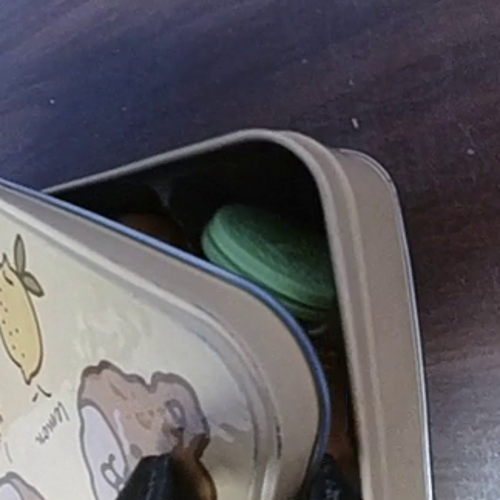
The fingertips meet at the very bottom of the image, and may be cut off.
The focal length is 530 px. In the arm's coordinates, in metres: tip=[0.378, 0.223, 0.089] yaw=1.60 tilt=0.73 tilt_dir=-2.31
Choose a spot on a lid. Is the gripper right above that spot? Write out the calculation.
Lid: pixel (79, 347)
Where the gripper would land: (238, 477)
Offset right in the image ≈ -0.037 m
Offset up in the image ≈ 0.023 m
Image right, in the arm's axes = (cos(yaw), sin(yaw)) = (cos(1.60), sin(1.60)) = (-0.029, 1.000)
Image up, in the arm's axes = (-sin(yaw), cos(yaw)) = (-1.000, -0.029)
Move = offset right * image right + offset up * image up = -0.037 * (-0.029, 1.000) + 0.023 * (-1.000, -0.029) = (-0.022, -0.038) m
Target = tip + move = (0.378, 0.223) + (-0.022, -0.038) = (0.356, 0.185) m
Length of the move = sqrt((-0.022)^2 + (-0.038)^2) = 0.044 m
Lined up (within 0.02 m)? 0.044 >= 0.02, so no
